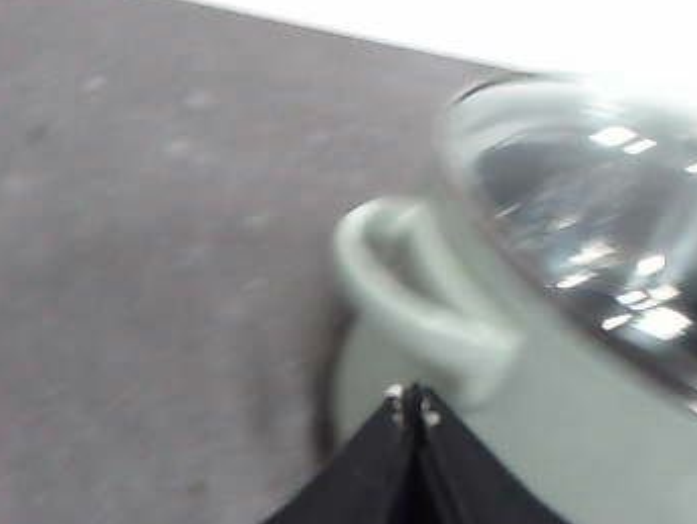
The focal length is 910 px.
Quick sanity check: pixel x=300, y=148 more than 30 centimeters out from the camera?
Yep.
How far into the scene is pixel x=346, y=456, counting from the camera (centimetres)? Digits only.
10.9
Distance of pixel x=83, y=162 relative to pixel x=320, y=112 (centimetres)? Digits only.
19.9
Farther one, pixel x=320, y=112 or pixel x=304, y=448?
pixel x=320, y=112
What depth would a depth sensor at the camera report for pixel x=576, y=498 (centimetres)? Digits only.
24.8
What depth does the camera see pixel x=83, y=162 at (centimetres)? Digits only.
51.7
Checking: how far is pixel x=35, y=365 from my camera right now (centimetres)? Digits only.
37.5
